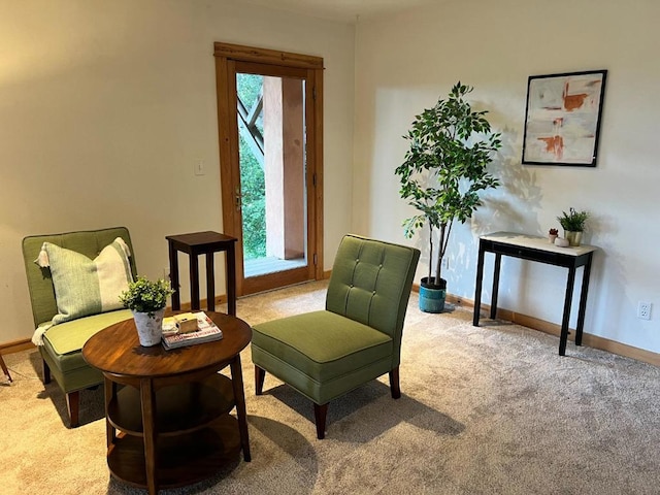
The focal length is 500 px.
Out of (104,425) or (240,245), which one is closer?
(104,425)

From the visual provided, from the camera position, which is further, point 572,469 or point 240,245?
point 240,245

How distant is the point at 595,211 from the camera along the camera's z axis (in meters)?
3.44

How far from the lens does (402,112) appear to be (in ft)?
15.0

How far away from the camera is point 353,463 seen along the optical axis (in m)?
2.24

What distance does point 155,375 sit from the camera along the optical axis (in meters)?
1.88

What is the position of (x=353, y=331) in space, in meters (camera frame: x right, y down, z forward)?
(0.12, 0.44, 2.63)

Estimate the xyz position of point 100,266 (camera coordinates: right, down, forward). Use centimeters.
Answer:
(-133, 11, 290)

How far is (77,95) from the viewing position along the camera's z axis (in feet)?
11.1

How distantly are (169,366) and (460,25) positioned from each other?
3510mm

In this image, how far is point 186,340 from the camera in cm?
213

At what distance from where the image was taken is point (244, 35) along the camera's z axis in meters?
4.13

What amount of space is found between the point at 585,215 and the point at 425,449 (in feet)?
6.76

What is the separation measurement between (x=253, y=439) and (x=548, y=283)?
8.23 feet

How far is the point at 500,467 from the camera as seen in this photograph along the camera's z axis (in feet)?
7.30

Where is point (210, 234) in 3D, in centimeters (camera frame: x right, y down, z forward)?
(-85, -9, 356)

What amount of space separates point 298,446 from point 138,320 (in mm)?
952

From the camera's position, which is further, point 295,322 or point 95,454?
point 295,322

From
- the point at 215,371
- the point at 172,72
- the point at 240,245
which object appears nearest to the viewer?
the point at 215,371

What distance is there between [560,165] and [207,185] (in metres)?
2.72

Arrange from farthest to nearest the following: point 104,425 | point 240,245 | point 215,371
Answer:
point 240,245, point 104,425, point 215,371

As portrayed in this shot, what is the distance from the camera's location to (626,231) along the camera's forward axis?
10.9 ft

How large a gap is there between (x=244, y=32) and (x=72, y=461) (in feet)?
11.0
